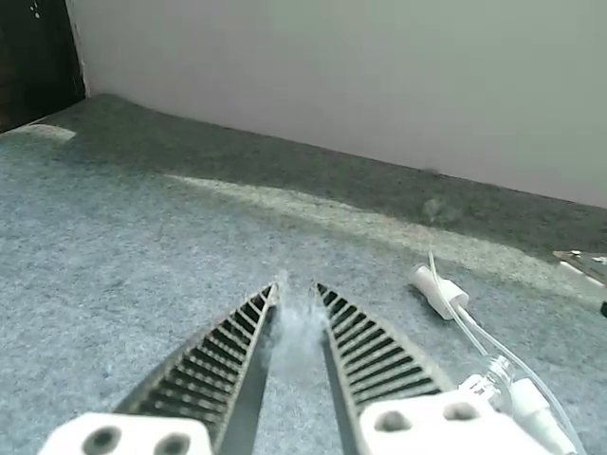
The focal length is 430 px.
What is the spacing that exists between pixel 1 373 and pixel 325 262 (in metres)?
0.22

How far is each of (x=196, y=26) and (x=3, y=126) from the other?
24.2 centimetres

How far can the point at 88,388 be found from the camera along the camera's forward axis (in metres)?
0.24

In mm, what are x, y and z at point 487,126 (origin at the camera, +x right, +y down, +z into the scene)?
(179, -96, 418)

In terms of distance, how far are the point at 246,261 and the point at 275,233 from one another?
4.2 centimetres

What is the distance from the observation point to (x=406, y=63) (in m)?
0.41

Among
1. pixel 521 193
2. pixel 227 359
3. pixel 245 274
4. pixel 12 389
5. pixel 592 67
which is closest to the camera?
pixel 227 359

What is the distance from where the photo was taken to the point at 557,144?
15.97 inches

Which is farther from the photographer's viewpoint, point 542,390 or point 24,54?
point 24,54

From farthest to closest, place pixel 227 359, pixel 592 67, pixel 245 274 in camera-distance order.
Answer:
pixel 592 67
pixel 245 274
pixel 227 359

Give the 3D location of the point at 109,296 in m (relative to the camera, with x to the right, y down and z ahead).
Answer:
(-0.132, 0.048, 0.293)

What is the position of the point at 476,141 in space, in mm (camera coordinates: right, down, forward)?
(173, -84, 429)

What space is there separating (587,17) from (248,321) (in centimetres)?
38.8

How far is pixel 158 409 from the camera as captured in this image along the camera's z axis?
0.08m

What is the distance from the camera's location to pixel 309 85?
18.01 inches

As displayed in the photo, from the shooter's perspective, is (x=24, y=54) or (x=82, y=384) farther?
(x=24, y=54)

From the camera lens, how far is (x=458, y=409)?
3.12 inches

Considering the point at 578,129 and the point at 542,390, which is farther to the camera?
the point at 578,129

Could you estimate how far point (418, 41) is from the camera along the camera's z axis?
39.8 cm

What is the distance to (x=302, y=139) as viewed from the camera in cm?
49.6

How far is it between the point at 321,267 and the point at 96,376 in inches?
6.51

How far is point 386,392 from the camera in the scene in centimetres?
8.8

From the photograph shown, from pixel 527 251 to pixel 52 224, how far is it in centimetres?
39.4
